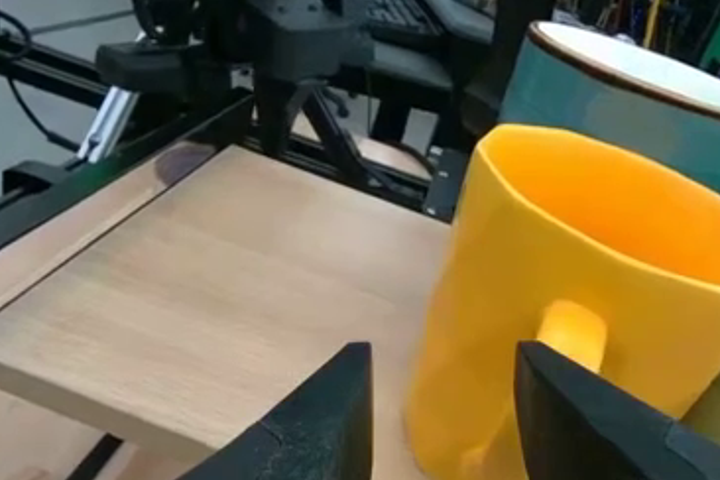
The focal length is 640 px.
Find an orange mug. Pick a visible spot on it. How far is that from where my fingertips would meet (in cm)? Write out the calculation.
Where the fingertips would meet: at (451, 362), depth ≈ 10.9 cm
Orange mug: at (593, 294), depth ≈ 14.0 cm
Ahead = object depth - fingertip depth = 14.0 - 10.9 = 3.1 cm
Right of the fingertips ≈ 3.4 cm
Down from the fingertips ≈ -1.0 cm
Total distance = √(ahead² + right² + down²) = √(3.1² + 3.4² + (-1.0)²) = 4.7 cm
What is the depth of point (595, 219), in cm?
20.7
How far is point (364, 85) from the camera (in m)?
0.94
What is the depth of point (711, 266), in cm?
18.3
